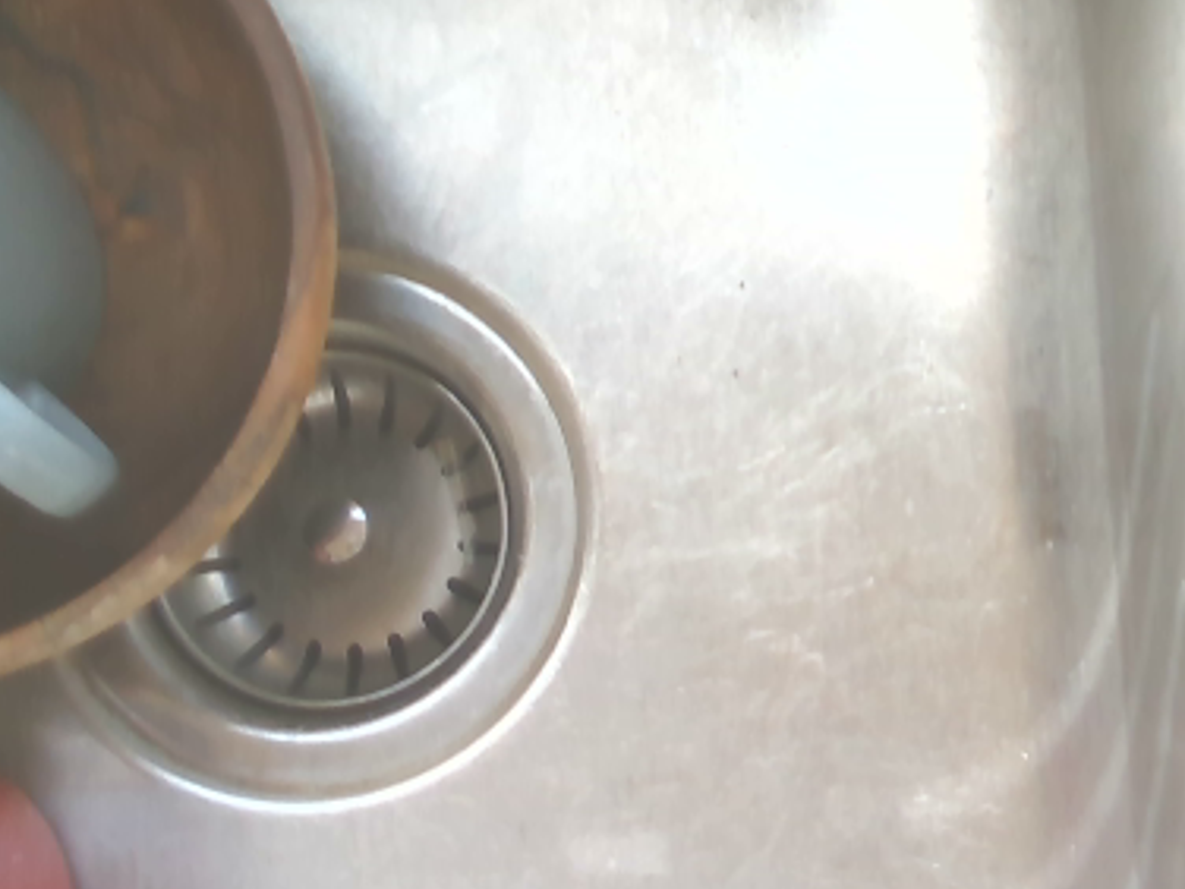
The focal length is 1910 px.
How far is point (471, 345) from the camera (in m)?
0.40
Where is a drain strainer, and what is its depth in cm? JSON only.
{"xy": [348, 591], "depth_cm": 40.2}
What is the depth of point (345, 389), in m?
0.40
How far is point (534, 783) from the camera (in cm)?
38.8
